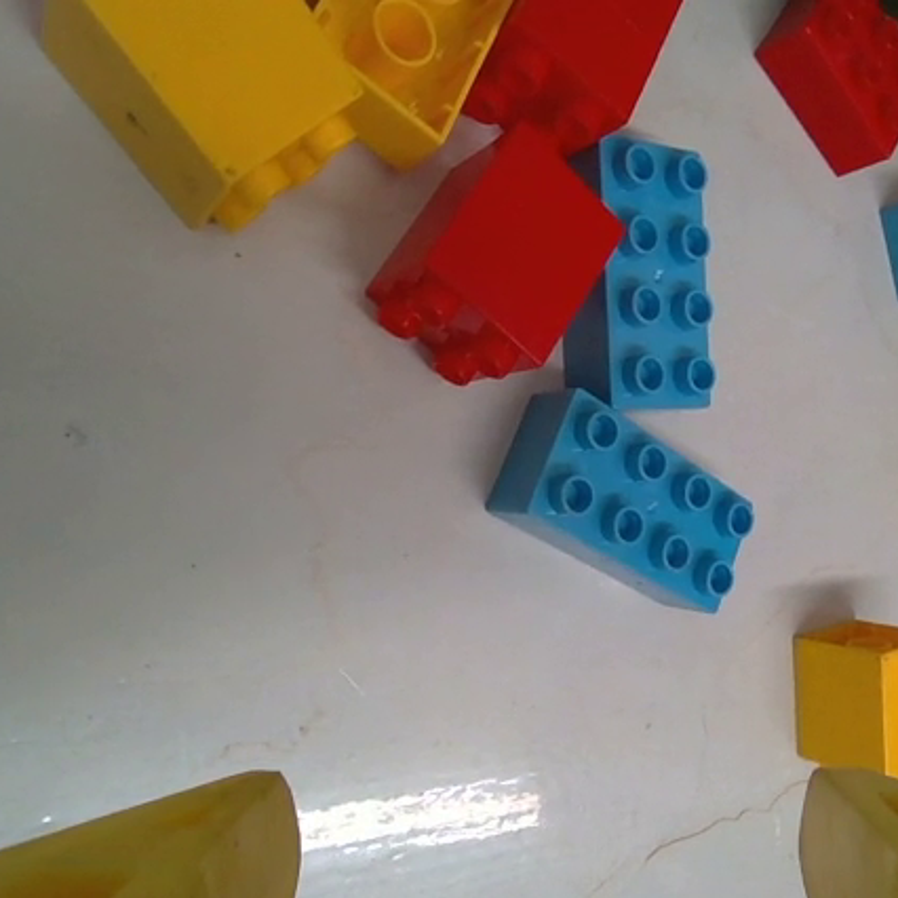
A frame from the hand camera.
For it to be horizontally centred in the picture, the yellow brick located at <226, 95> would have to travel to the right.
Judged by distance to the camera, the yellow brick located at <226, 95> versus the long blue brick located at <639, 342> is closer.
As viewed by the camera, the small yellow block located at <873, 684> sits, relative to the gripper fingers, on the right.
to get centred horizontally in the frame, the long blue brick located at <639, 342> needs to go left.
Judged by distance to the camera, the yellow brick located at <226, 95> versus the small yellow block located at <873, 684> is closer.
